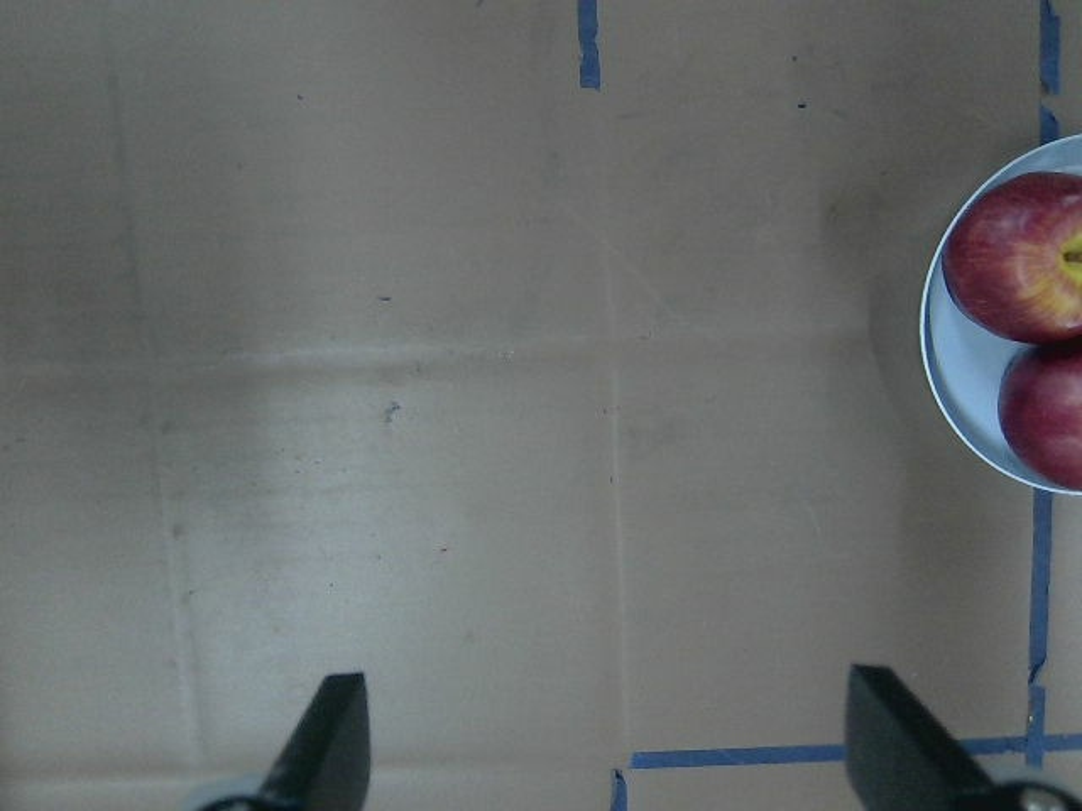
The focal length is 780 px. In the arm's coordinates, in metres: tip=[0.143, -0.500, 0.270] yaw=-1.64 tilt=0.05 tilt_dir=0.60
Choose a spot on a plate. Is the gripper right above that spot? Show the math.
Plate: pixel (967, 359)
Where the gripper would land: (584, 486)
Gap right in the image ~ 0.200 m
Gap up in the image ~ 0.065 m
Image right, in the arm's axes = (cos(yaw), sin(yaw)) = (cos(-1.64), sin(-1.64)) = (-0.069, -0.998)
Image up, in the arm's axes = (-sin(yaw), cos(yaw)) = (0.998, -0.069)
Move = gap right * image right + gap up * image up = 0.200 * (-0.069, -0.998) + 0.065 * (0.998, -0.069) = (0.051, -0.204) m
Goal = tip + move = (0.143, -0.500) + (0.051, -0.204) = (0.194, -0.704) m
Length of the move = sqrt(0.051**2 + (-0.204)**2) = 0.210 m
Lined up (within 0.02 m)? 0.210 >= 0.02, so no
